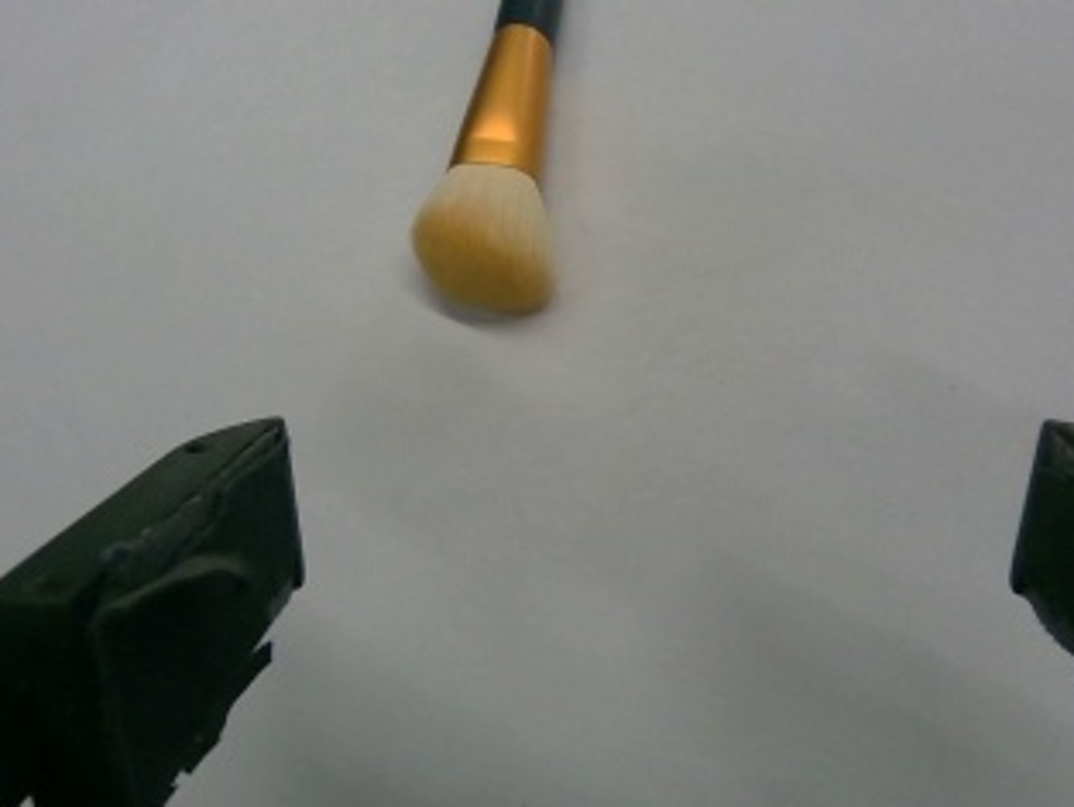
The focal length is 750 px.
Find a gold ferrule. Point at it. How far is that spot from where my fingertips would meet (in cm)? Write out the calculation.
Where the fingertips would meet: pixel (640, 469), depth ≈ 11.2 cm
Gold ferrule: pixel (506, 128), depth ≈ 17.9 cm
Forward = object depth - fingertip depth = 17.9 - 11.2 = 6.7 cm
Right of the fingertips ≈ -2.7 cm
Down from the fingertips ≈ -7.7 cm
Straight-line distance = √(forward² + right² + down²) = √(6.7² + (-2.7)² + (-7.7)²) = 10.6 cm
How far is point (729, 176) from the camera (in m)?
0.183
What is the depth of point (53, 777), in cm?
6.1
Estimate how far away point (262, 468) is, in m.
0.083
